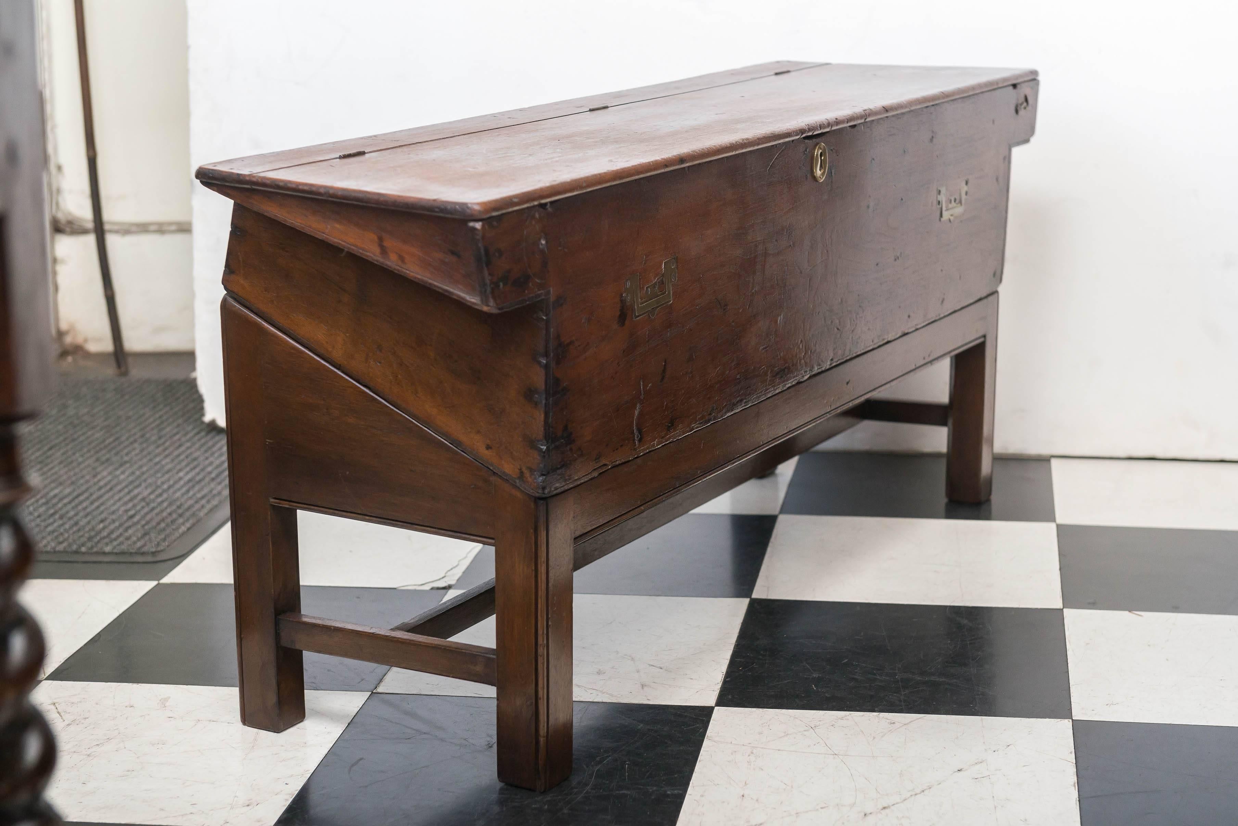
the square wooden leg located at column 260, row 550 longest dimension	0.54 m
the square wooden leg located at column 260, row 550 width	0.08 m
